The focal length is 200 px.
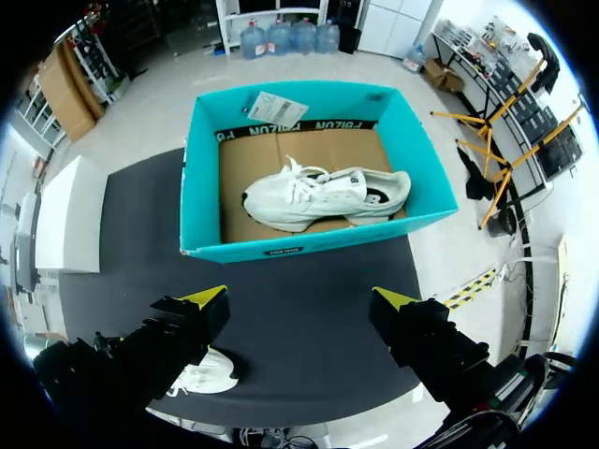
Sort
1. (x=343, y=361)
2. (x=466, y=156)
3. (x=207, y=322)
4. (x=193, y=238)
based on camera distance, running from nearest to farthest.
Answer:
(x=207, y=322)
(x=193, y=238)
(x=343, y=361)
(x=466, y=156)

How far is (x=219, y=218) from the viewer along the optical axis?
365 mm

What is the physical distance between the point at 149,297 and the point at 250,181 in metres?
0.349

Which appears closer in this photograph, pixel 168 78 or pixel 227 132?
pixel 227 132

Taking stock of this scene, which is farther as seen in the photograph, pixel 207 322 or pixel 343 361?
pixel 343 361

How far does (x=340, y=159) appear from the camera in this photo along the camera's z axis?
16.67 inches

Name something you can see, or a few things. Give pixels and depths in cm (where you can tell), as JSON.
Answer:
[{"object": "teal shoebox", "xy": [305, 242]}, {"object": "white shoe", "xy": [322, 198], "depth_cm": 29.0}, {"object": "table", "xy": [130, 235], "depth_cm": 35.2}]

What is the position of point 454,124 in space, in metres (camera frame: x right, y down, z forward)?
(1.767, -1.105, 1.573)

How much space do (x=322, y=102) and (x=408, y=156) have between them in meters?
0.208

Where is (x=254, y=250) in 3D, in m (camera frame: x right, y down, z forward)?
(-0.059, 0.037, 0.244)

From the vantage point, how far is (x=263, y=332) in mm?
322

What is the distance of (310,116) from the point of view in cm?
39.1

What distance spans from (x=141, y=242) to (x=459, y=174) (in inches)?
84.96

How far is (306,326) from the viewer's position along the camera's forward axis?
329mm

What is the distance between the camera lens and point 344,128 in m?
0.444

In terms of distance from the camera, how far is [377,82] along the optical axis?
1.640 m

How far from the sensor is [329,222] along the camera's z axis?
1.249 ft

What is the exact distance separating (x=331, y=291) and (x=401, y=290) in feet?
0.500
